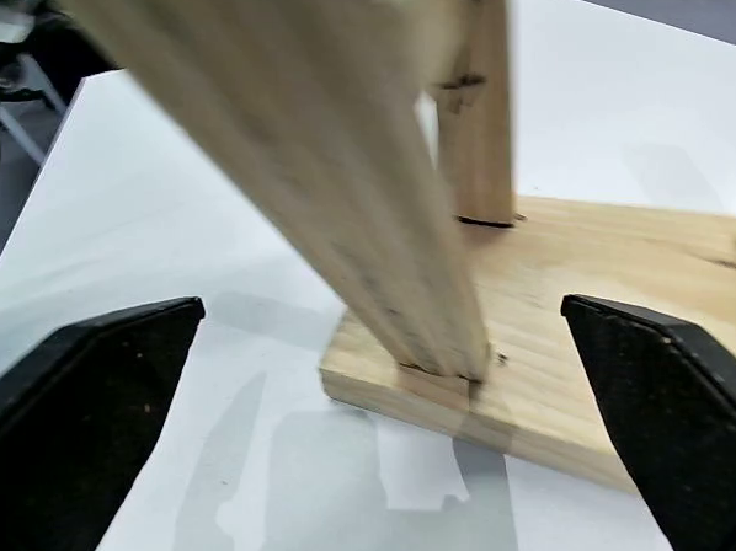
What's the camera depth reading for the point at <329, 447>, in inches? 6.1 inches
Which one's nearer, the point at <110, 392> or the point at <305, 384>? the point at <110, 392>
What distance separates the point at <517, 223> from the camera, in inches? 8.1 inches
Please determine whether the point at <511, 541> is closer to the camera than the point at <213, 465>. yes
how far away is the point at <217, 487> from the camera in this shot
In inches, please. 6.0 inches
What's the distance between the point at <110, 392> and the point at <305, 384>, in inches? 4.6 inches
